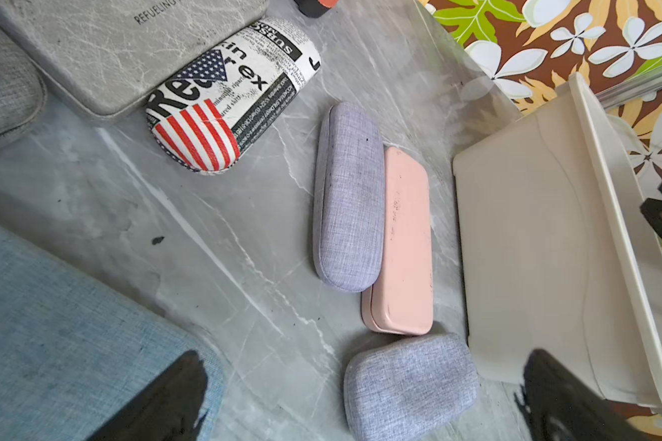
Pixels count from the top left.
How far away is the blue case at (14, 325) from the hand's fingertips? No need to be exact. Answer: 5 inches
